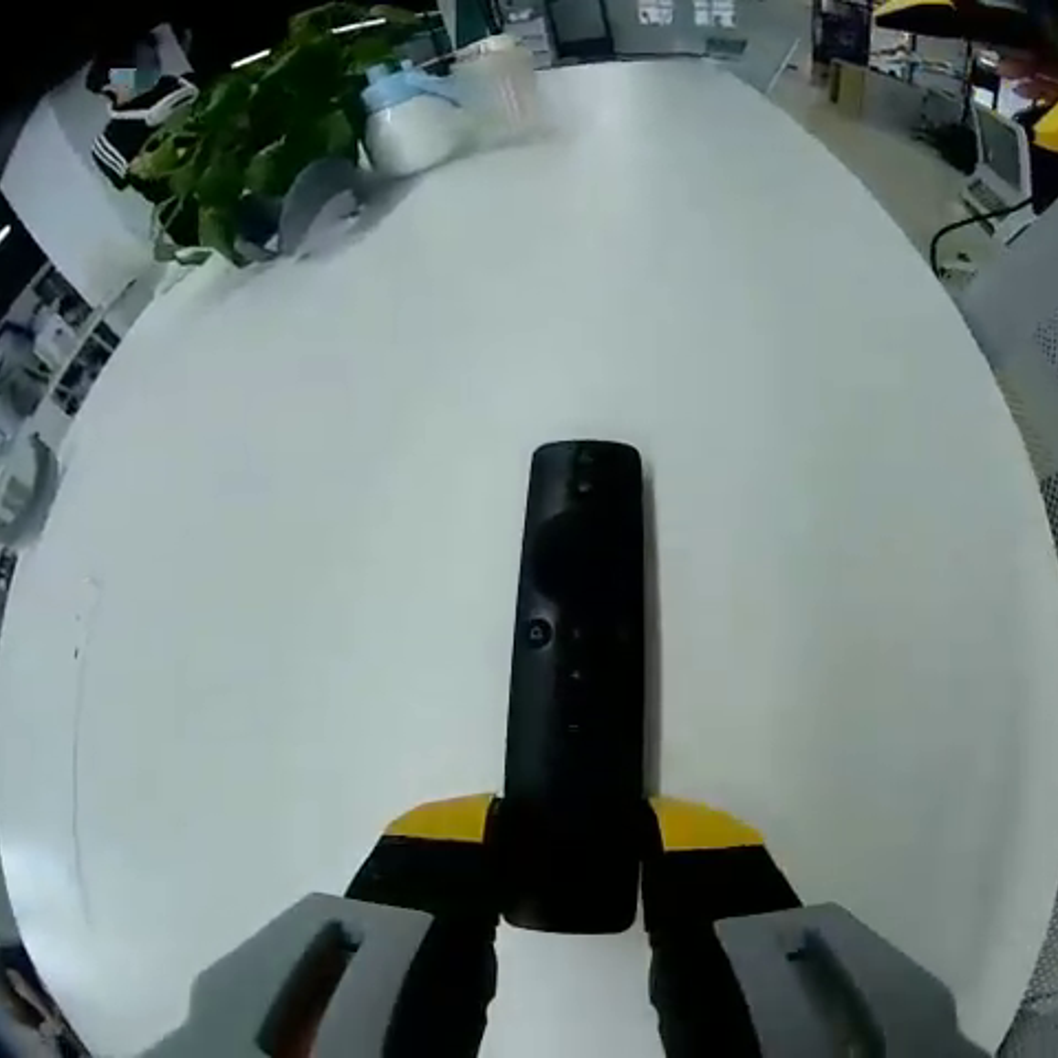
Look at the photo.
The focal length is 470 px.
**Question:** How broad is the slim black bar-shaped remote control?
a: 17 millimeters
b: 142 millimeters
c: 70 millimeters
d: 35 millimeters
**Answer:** d

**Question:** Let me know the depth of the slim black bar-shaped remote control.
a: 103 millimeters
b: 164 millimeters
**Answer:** a

